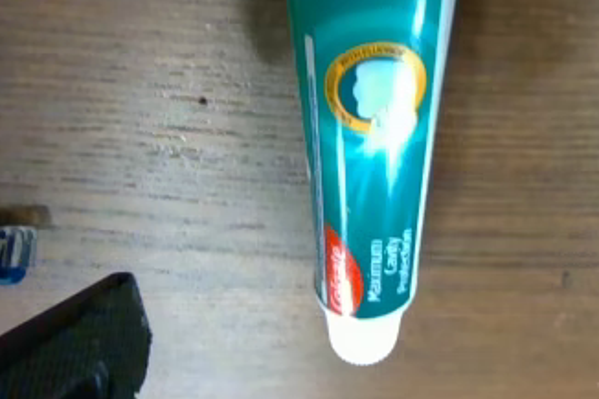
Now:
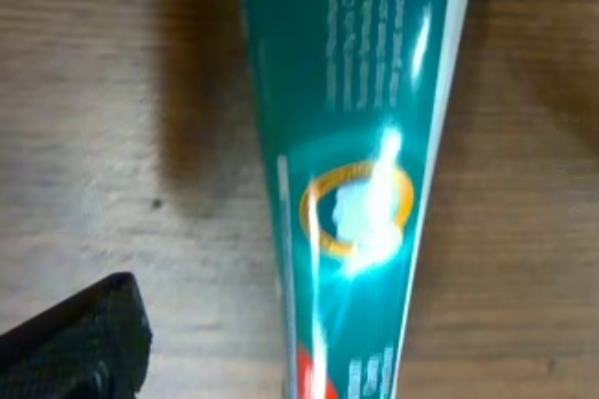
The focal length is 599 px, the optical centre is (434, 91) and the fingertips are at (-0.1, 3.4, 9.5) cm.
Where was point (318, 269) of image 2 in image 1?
[342, 145]
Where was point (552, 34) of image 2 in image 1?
out of view
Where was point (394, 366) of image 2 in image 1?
[413, 250]
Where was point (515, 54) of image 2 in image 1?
out of view
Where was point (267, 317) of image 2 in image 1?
[301, 216]
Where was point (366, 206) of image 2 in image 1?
[383, 85]
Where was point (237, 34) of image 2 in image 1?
out of view
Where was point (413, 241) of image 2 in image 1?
[427, 125]
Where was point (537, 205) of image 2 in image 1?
[546, 108]
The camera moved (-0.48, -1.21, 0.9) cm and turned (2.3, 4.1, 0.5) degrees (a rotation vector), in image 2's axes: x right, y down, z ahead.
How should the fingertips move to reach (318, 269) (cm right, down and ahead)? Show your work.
In image 1: (342, 145)
Lens distortion: small
Corrected for the turn = (342, 145) rotated by (-2.3, -4.1, -0.5) degrees = (298, 171)
Shift in y = 171 - 269 = -98 px
Pixels from centre = 171 - 91 = 80 px
Depth = (focal length * move down - pixels from centre * move ahead) / shift = (599 * (-1.21) - 80 * 0.9) / (-98) = (-724.79 - 72) / (-98) = -796.79 / (-98) = 8.1 cm
Right of the camera = (x - centre x) * depth / focal length = (318 - 434) * 8.1 / 599 = -1.6 cm
Down from the camera = (y - centre y) * depth / focal length = (269 - 91) * 8.1 / 599 = 2.4 cm
Offset = (right, down, depth) - fingertips = (-1.6, 2.4, 8.1) - (-0.1, 3.4, 9.5) = (-1.5, -1.0, -1.4) cm
Between the fingers? maybe
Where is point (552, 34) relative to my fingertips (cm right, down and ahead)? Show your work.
In image 1: out of view, so can't triangulate
Estimated depth ~ 8.5 cm
Right of the camera = (x - centre x) * depth / focal length = (552 - 434) * 8.5 / 599 = 1.7 cm
Down from the camera = (y - centre y) * depth / focal length = (34 - 91) * 8.5 / 599 = -0.8 cm
Offset = (right, down, depth) - fingertips = (1.7, -0.8, 8.5) - (-0.1, 3.4, 9.5) = (1.8, -4.2, -1.0) cm
Between the fingers? no
